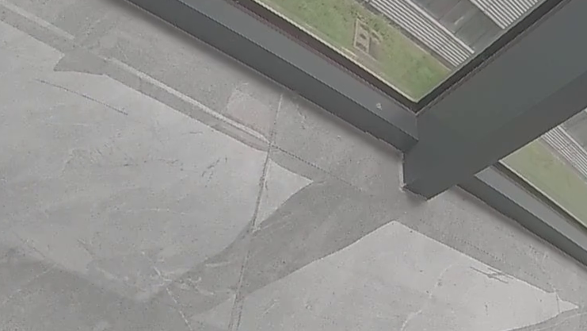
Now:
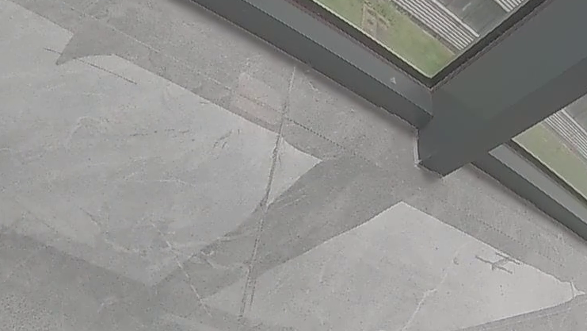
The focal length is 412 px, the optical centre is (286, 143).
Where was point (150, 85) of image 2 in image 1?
[140, 115]
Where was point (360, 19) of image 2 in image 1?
[347, 46]
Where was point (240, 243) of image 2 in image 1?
[227, 269]
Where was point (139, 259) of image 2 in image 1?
[130, 286]
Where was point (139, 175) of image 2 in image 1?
[130, 204]
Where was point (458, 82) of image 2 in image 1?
[445, 105]
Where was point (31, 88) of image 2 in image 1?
[25, 120]
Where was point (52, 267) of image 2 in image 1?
[47, 294]
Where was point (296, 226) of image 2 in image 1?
[282, 252]
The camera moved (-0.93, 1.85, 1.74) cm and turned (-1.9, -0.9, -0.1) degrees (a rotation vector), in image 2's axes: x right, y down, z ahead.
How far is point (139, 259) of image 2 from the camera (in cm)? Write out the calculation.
Match in image 1: (130, 286)
Lens distortion: too large to triangulate
Depth ≈ 38.1 cm
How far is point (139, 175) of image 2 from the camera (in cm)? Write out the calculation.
Match in image 1: (130, 204)
Lens distortion: too large to triangulate
Depth ≈ 42.1 cm
